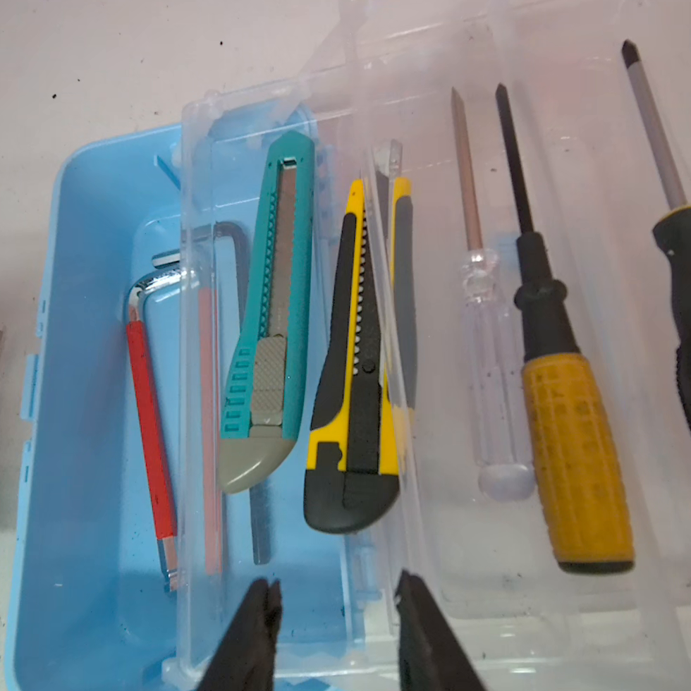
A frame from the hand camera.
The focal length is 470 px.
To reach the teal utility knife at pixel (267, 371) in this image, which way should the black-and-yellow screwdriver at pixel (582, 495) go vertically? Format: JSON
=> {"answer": "up"}
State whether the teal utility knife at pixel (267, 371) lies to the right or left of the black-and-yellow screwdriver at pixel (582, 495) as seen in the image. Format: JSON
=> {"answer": "left"}
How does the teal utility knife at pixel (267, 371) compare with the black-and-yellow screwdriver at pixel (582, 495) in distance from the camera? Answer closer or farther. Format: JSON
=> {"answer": "farther"}
